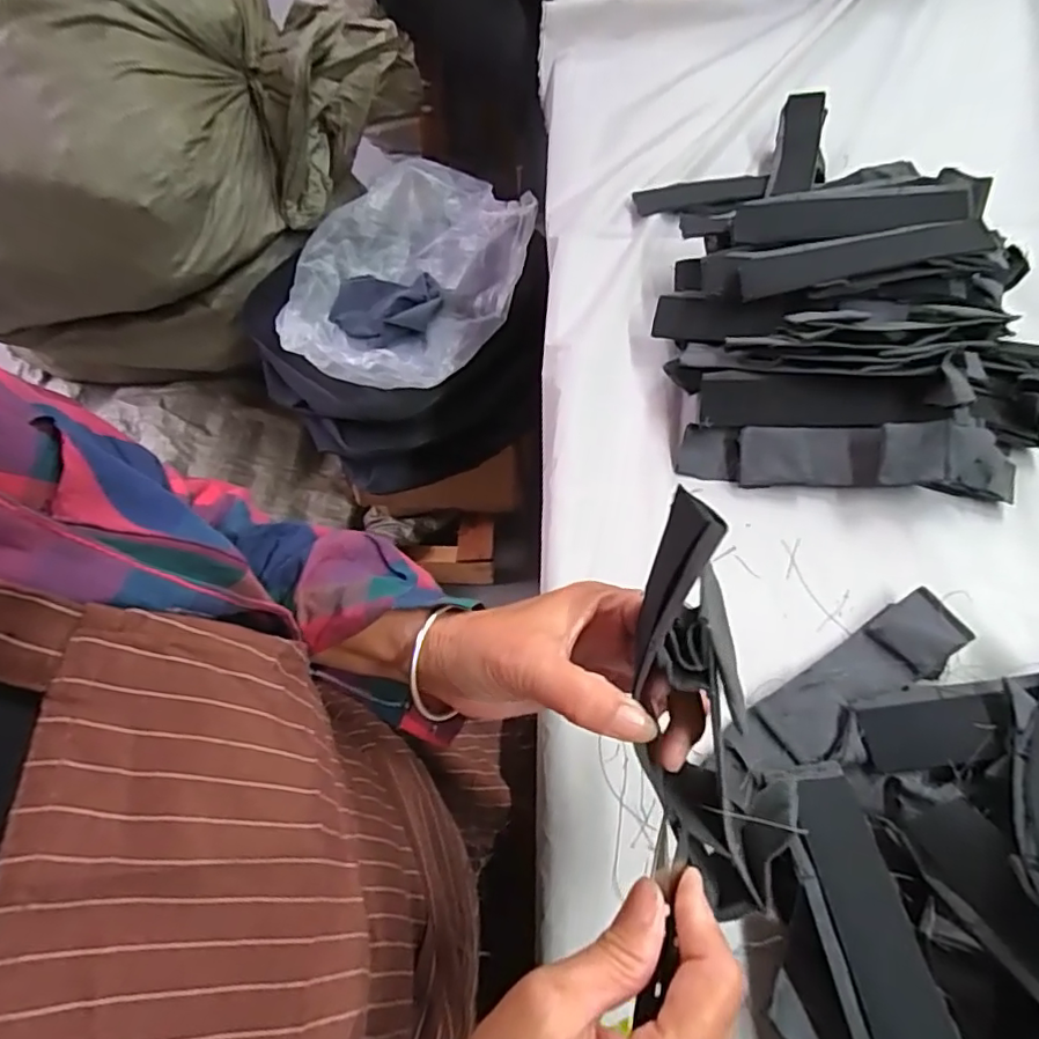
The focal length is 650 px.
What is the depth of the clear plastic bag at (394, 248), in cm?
99.2
